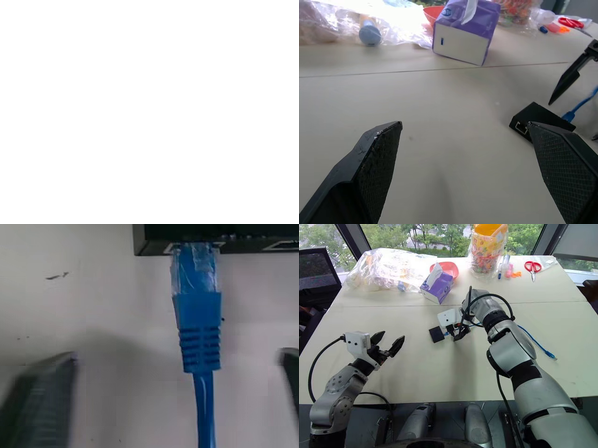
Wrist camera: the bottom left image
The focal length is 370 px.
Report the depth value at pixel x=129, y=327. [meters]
Estimated at 0.111 m.

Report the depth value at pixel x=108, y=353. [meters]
Estimated at 0.110 m.

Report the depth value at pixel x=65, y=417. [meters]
Estimated at 0.085 m.

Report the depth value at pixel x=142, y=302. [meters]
Estimated at 0.111 m.

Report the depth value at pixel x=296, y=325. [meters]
Estimated at 0.117 m.

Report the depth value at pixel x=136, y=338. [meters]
Estimated at 0.111 m.

